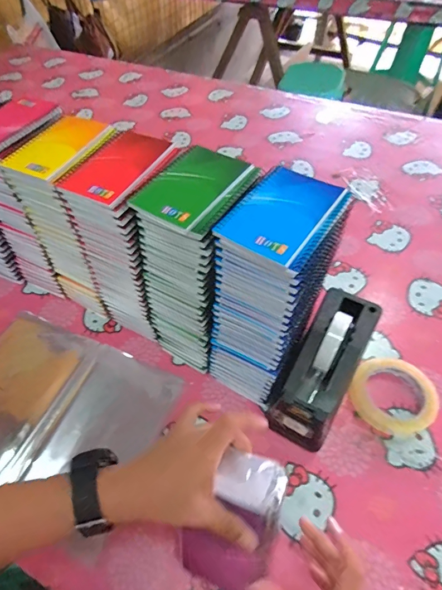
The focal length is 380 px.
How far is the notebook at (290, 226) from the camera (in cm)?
38.9
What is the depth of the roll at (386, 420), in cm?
52.7
